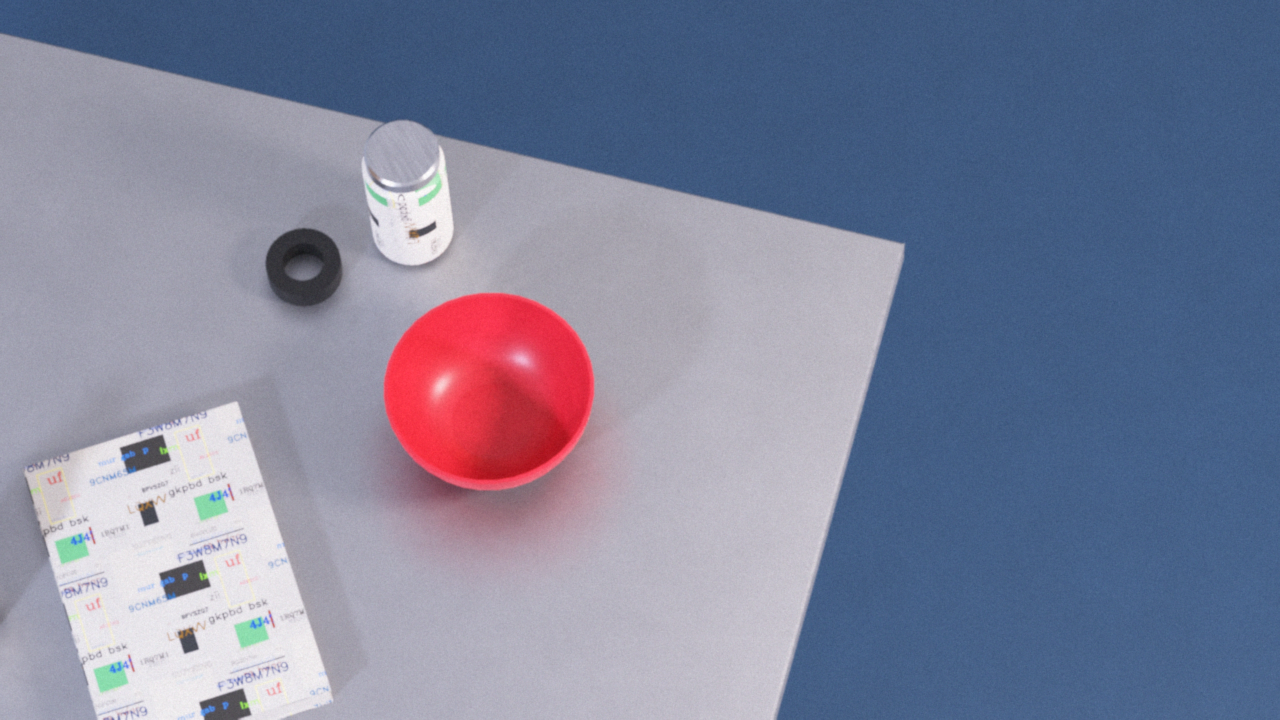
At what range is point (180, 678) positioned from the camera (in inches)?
129.68

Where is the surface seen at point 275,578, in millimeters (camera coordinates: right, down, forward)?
(-270, 162, 3326)

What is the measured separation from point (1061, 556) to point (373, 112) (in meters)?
0.833

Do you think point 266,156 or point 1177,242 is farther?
point 1177,242

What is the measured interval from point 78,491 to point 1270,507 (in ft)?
4.619

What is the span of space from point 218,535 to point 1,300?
27.5 centimetres

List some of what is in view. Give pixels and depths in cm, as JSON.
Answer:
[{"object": "jar", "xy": [407, 192], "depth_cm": 335.0}, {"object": "bowl", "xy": [489, 390], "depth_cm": 341.0}]

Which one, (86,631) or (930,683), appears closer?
(86,631)

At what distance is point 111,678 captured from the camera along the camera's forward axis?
329.5 cm

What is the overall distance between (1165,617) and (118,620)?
51.48 inches

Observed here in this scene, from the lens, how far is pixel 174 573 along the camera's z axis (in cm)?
332.9

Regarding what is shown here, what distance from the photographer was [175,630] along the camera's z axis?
3.310 metres

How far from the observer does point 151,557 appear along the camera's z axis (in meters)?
3.335

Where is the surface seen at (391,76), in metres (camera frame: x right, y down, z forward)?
(-0.252, -0.287, 4.541)

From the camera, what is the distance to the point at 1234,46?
4.535 m

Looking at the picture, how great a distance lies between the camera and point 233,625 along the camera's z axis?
10.862ft

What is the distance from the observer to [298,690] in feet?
10.788

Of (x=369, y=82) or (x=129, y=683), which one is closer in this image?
(x=129, y=683)
